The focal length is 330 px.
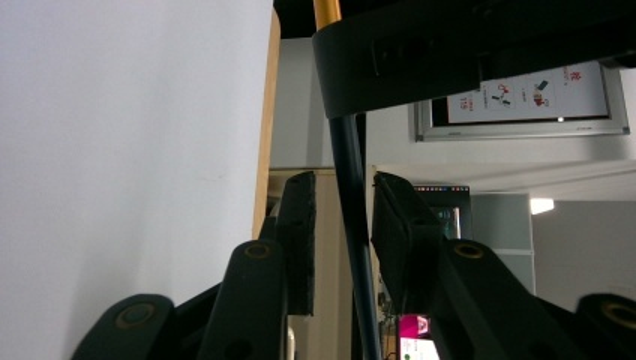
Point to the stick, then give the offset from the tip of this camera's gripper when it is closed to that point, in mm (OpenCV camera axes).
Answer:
(348, 195), offset (0, -2, -26)

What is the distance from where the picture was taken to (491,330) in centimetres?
4.9

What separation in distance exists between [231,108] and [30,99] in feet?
0.734

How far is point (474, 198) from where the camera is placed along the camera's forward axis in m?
2.046

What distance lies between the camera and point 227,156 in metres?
0.374

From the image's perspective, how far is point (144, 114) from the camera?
0.806ft

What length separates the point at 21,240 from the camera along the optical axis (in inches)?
6.44

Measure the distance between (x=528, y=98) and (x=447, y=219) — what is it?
0.702 meters

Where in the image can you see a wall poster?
(525, 90)

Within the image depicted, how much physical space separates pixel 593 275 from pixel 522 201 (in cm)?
88.3

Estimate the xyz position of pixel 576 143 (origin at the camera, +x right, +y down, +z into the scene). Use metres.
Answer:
(1.170, -0.164, 1.458)

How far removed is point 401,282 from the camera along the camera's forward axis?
3.05 inches

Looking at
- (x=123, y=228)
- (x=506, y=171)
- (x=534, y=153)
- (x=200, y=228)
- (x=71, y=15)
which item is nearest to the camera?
(x=71, y=15)

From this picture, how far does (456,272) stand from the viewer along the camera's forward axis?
6.2cm

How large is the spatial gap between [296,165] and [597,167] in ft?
4.629

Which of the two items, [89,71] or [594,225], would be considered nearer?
[89,71]

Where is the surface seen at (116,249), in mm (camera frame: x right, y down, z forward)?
(-137, 48, 220)

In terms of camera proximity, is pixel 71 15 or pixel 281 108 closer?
pixel 71 15

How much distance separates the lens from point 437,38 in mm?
75
